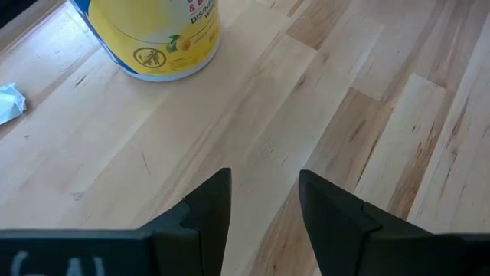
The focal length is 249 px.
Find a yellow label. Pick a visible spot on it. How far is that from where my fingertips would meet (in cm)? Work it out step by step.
Where the fingertips would meet: pixel (269, 184), depth ≈ 11.0 cm
Yellow label: pixel (153, 38), depth ≈ 17.4 cm
Forward = object depth - fingertip depth = 17.4 - 11.0 = 6.4 cm
Right of the fingertips ≈ -7.6 cm
Down from the fingertips ≈ -9.1 cm
Distance = sqrt(forward^2 + right^2 + down^2) = sqrt(6.4^2 + (-7.6)^2 + (-9.1)^2) = 13.5 cm
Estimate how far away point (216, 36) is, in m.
0.220
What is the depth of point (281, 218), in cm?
19.0
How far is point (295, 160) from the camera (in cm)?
20.6
